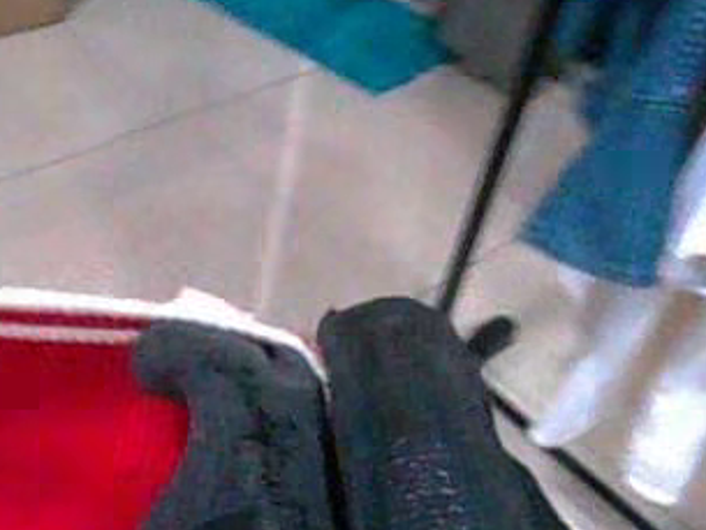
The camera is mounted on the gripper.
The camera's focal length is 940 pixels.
Would you say the surface at (239, 350) or the surface at (637, 473) is farther from the camera?
=> The surface at (637, 473)
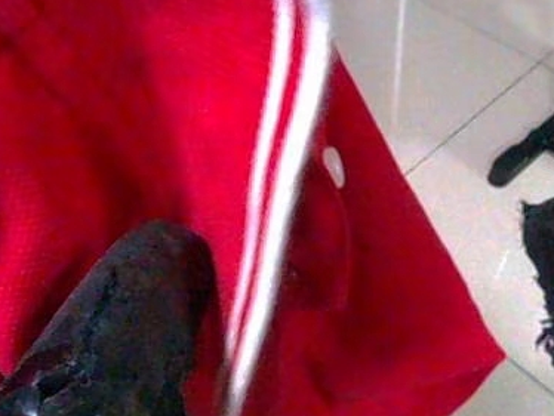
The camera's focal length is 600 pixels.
Would you say the surface at (94, 194) or the surface at (113, 336) is farther from the camera?
=> The surface at (94, 194)
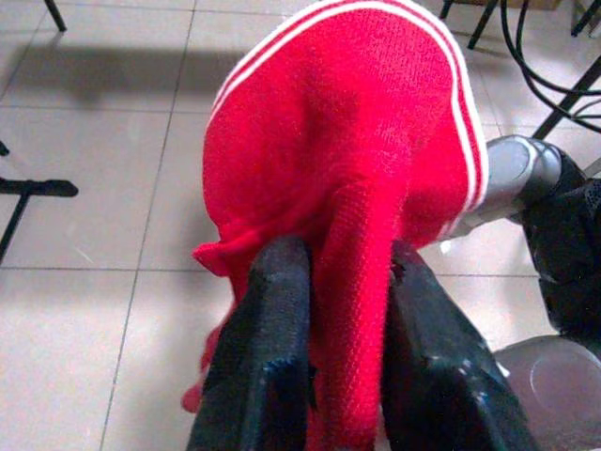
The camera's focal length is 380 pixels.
Would you say the surface at (304, 113) or the surface at (393, 363) is farther from the camera?
=> The surface at (304, 113)
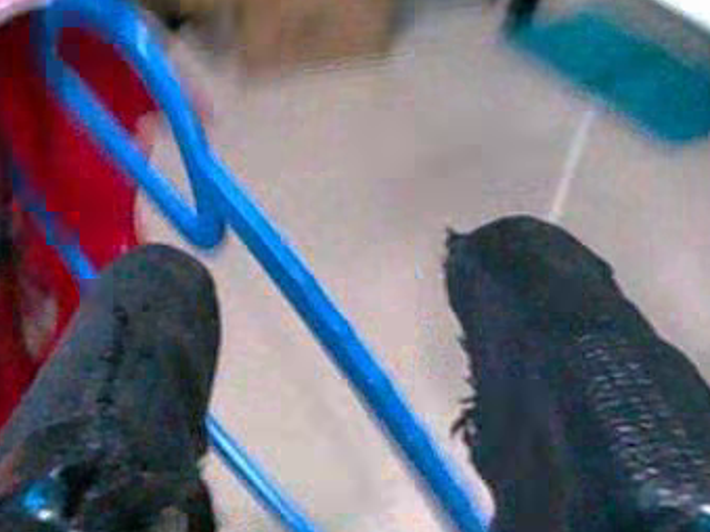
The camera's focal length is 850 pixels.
Would you say the surface at (625, 468) or the surface at (461, 281) is farther from the camera?
=> The surface at (461, 281)
